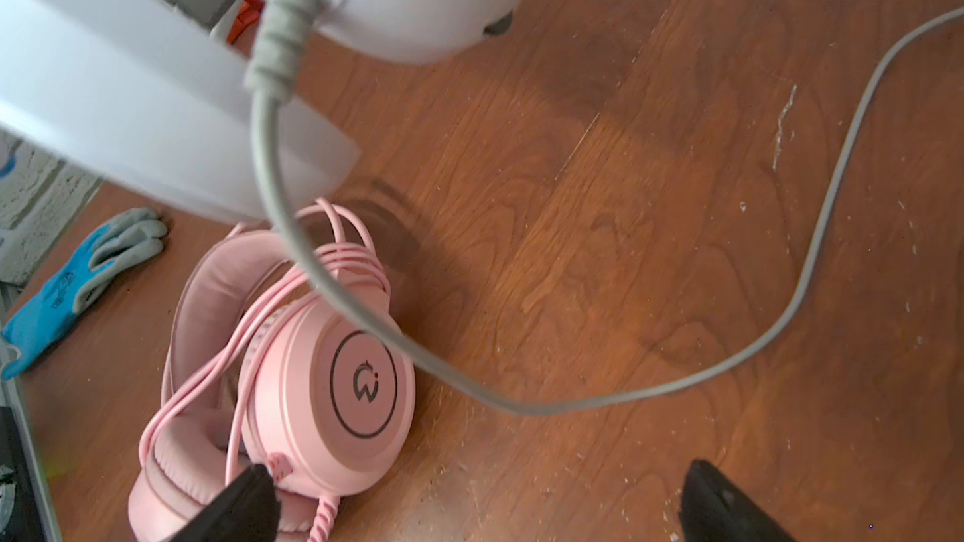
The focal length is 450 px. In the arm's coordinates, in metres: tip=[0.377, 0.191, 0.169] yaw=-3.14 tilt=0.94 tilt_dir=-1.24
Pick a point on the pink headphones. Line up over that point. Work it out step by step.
Pink headphones: pixel (347, 382)
Where the gripper would land: (597, 456)
Error right in the picture ≈ -0.112 m
Error up in the picture ≈ 0.034 m
Picture right, in the arm's axes = (cos(yaw), sin(yaw)) = (cos(-3.14), sin(-3.14)) = (-1.000, -0.002)
Picture up, in the arm's axes = (-sin(yaw), cos(yaw)) = (0.002, -1.000)
Move = error right × picture right + error up × picture up = -0.112 × (-1.000, -0.002) + 0.034 × (0.002, -1.000) = (0.112, -0.034) m
New position = tip + move = (0.377, 0.191) + (0.112, -0.034) = (0.489, 0.157) m
Distance to move = √(0.112² + (-0.034)²) = 0.117 m
Already lined up (within 0.02 m)? 0.117 ≥ 0.02, so no
